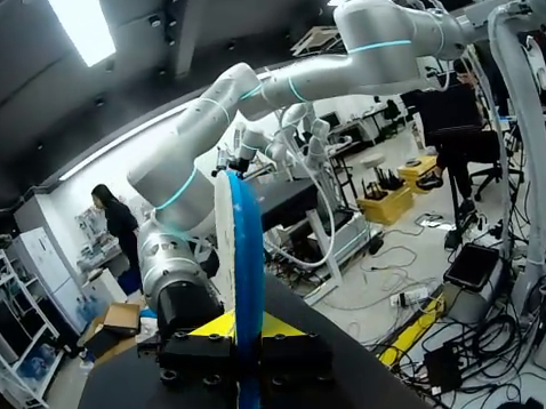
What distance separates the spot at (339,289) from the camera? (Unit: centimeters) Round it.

158 cm.

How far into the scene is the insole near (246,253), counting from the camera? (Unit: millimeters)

83 mm.

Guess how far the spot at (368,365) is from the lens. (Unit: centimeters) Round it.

26 cm.

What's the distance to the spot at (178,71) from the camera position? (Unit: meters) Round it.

3.57 m.

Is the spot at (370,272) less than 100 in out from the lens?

Yes.

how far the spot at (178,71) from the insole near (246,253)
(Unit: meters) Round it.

4.52 m.

